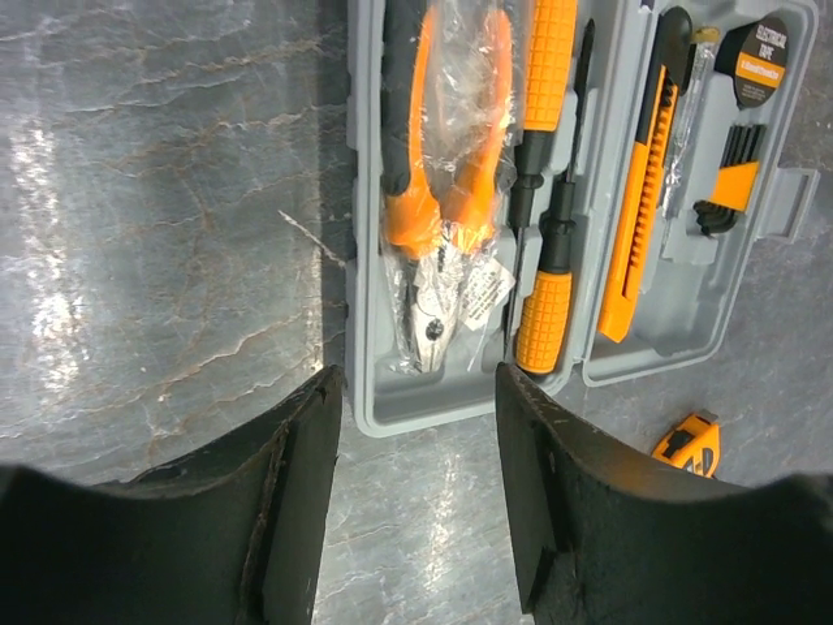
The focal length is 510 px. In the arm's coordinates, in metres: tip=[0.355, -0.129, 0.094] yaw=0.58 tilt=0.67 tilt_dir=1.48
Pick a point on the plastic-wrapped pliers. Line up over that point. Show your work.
Plastic-wrapped pliers: at (437, 233)
Spot straight below the gripper: (332, 299)
Offset right in the image ≈ 0.036 m
Offset up in the image ≈ 0.030 m
Image right, in the arm's axes = (cos(yaw), sin(yaw)) = (cos(0.58), sin(0.58)) = (0.836, 0.548)
Image up, in the arm's axes = (-sin(yaw), cos(yaw)) = (-0.548, 0.836)
Move = offset right × image right + offset up × image up = 0.036 × (0.836, 0.548) + 0.030 × (-0.548, 0.836) = (0.014, 0.045) m
Target = tip + move = (0.355, -0.129) + (0.014, 0.045) = (0.369, -0.084) m
Length of the move = √(0.014² + 0.045²) = 0.047 m
Lined up to begin with (within 0.02 m)? 0.047 ≥ 0.02, so no
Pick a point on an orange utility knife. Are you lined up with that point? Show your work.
Orange utility knife: at (669, 55)
Spot straight below the gripper: (332, 299)
Offset right in the image ≈ 0.152 m
Offset up in the image ≈ 0.100 m
Image right, in the arm's axes = (cos(yaw), sin(yaw)) = (cos(0.58), sin(0.58)) = (0.836, 0.548)
Image up, in the arm's axes = (-sin(yaw), cos(yaw)) = (-0.548, 0.836)
Move = offset right × image right + offset up × image up = 0.152 × (0.836, 0.548) + 0.100 × (-0.548, 0.836) = (0.072, 0.167) m
Target = tip + move = (0.355, -0.129) + (0.072, 0.167) = (0.427, 0.038) m
Length of the move = √(0.072² + 0.167²) = 0.182 m
Lined up (within 0.02 m)? 0.182 ≥ 0.02, so no
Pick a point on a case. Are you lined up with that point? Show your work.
Case: at (693, 276)
Spot straight below the gripper: (332, 299)
Offset right in the image ≈ 0.235 m
Offset up in the image ≈ -0.020 m (as if seen from straight overhead; perspective puts the point's pixel above the landing spot)
Image right, in the arm's axes = (cos(yaw), sin(yaw)) = (cos(0.58), sin(0.58)) = (0.836, 0.548)
Image up, in the arm's axes = (-sin(yaw), cos(yaw)) = (-0.548, 0.836)
Move = offset right × image right + offset up × image up = 0.235 × (0.836, 0.548) + (-0.020) × (-0.548, 0.836) = (0.207, 0.112) m
Target = tip + move = (0.355, -0.129) + (0.207, 0.112) = (0.562, -0.017) m
Length of the move = √(0.207² + 0.112²) = 0.235 m
Lined up (within 0.02 m)? 0.235 ≥ 0.02, so no
